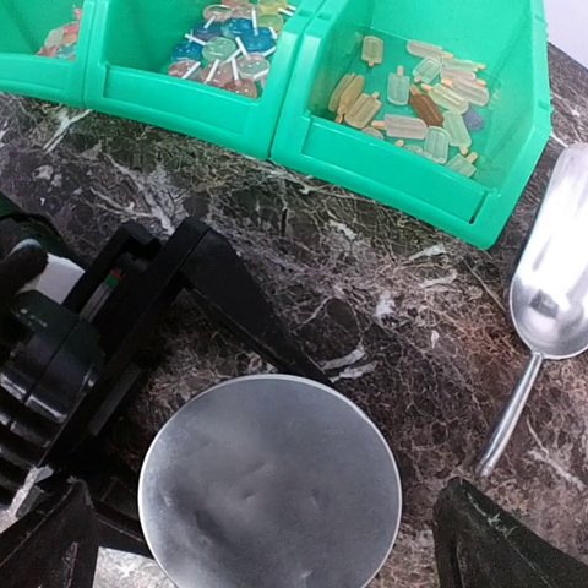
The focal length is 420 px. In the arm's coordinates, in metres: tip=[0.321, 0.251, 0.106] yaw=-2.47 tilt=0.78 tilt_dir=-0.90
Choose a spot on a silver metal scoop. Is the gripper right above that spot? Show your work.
Silver metal scoop: pixel (571, 270)
Going straight down, the gripper lands at: (266, 495)
Gap right in the image ≈ 0.157 m
Gap up in the image ≈ 0.087 m
Image right, in the arm's axes = (cos(yaw), sin(yaw)) = (cos(-2.47), sin(-2.47)) = (-0.783, -0.622)
Image up, in the arm's axes = (-sin(yaw), cos(yaw)) = (0.622, -0.783)
Move = gap right × image right + gap up × image up = 0.157 × (-0.783, -0.622) + 0.087 × (0.622, -0.783) = (-0.069, -0.166) m
Target = tip + move = (0.321, 0.251) + (-0.069, -0.166) = (0.252, 0.085) m
Length of the move = √((-0.069)² + (-0.166)²) = 0.180 m
Lined up (within 0.02 m)? 0.180 ≥ 0.02, so no
